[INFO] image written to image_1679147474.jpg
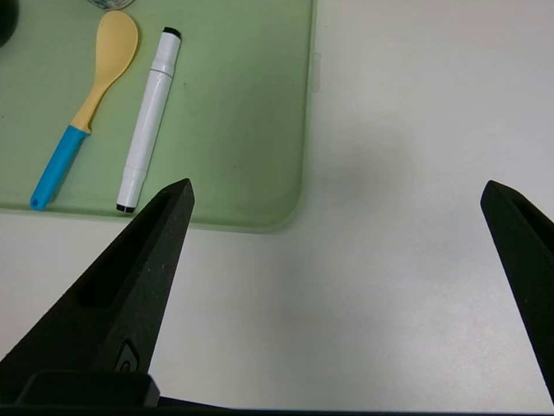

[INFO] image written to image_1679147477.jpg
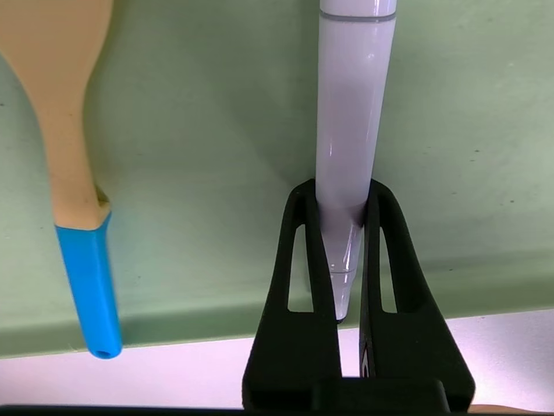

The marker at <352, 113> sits 10 cm from the camera.
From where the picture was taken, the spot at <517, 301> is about 14 cm away.
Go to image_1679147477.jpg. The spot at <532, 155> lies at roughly 11 cm from the camera.
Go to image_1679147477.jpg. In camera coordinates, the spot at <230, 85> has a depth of 10 cm.
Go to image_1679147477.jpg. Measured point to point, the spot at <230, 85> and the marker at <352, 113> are 3 cm apart.
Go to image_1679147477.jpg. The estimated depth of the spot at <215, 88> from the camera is 10 cm.
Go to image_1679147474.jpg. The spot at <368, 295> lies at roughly 28 cm from the camera.
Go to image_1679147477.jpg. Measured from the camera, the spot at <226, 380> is 23 cm away.
